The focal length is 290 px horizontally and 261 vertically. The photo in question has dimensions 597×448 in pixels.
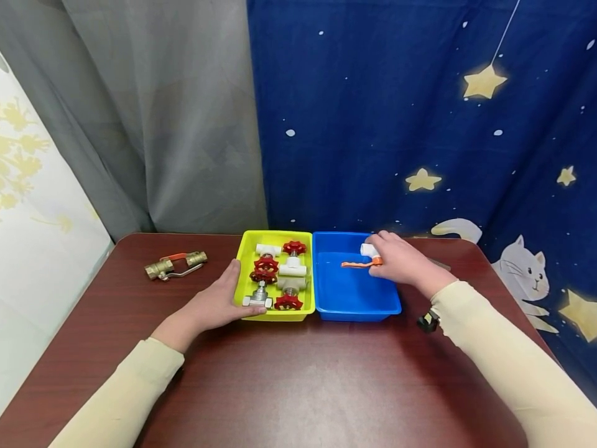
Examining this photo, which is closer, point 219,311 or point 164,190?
point 219,311

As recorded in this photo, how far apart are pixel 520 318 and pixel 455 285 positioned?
32.2cm

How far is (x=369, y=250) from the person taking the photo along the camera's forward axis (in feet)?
2.07

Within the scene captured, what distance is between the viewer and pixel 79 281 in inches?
25.69

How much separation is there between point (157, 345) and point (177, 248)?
35.9 centimetres

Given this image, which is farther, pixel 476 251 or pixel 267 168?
pixel 476 251

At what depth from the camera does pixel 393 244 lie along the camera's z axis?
1.887 feet

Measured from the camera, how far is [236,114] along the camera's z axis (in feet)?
1.92

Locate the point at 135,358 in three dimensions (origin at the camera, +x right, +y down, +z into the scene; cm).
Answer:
(-24.3, 22.2, 44.3)

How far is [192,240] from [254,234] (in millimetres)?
190

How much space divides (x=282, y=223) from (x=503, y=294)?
57.5 cm

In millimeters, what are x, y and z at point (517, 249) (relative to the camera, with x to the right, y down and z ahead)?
(511, 67, 674)

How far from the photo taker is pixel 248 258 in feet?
2.44

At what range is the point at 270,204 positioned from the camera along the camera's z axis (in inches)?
29.31

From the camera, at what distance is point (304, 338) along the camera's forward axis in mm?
601

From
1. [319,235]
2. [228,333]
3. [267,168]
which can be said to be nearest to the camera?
[228,333]

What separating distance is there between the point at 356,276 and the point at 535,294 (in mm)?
379

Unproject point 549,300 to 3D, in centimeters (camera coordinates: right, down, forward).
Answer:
(51.2, 17.3, 58.9)

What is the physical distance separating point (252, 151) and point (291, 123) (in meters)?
0.11

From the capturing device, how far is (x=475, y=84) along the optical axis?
0.53m

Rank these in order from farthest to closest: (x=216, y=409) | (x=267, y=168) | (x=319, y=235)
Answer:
(x=319, y=235), (x=267, y=168), (x=216, y=409)

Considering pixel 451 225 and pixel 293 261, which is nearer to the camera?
pixel 293 261

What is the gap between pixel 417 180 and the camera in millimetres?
697
